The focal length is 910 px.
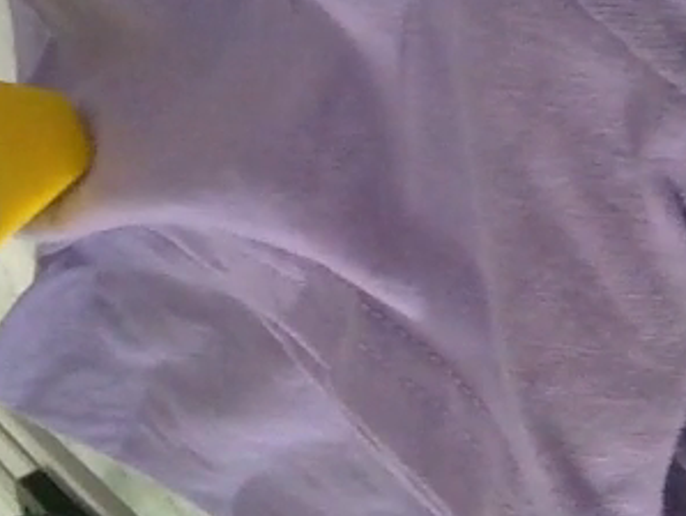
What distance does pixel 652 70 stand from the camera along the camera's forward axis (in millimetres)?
81

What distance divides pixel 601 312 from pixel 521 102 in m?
0.02

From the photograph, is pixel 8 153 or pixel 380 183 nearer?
pixel 380 183

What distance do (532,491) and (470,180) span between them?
4.0 cm

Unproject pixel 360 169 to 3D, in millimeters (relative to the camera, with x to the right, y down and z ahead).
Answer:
(3, -12, 127)

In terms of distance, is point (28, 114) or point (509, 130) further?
point (28, 114)

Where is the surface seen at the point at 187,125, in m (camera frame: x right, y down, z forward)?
(-0.025, -0.021, 0.149)

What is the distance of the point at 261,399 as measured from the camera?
19.7 centimetres

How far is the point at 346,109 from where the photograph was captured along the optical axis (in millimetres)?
127

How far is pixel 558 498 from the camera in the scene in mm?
105

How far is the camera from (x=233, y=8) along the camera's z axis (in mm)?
141

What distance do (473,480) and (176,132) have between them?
7.3 centimetres

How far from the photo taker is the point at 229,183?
141mm

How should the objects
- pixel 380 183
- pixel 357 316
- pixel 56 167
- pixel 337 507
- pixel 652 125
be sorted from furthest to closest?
pixel 337 507 > pixel 56 167 > pixel 357 316 > pixel 380 183 > pixel 652 125

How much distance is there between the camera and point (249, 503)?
0.23 meters

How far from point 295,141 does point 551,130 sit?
5.0 cm

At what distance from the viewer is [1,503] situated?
44.1cm

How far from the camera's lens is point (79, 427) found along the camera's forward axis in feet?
0.86

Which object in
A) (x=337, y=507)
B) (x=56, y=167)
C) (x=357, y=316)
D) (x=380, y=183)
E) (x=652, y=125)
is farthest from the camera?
(x=337, y=507)

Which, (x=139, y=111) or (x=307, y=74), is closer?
(x=307, y=74)

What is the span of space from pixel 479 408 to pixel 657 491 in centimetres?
3.2

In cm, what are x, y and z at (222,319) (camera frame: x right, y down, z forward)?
(-2.6, 1.3, 20.3)

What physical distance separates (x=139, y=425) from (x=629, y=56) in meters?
0.20
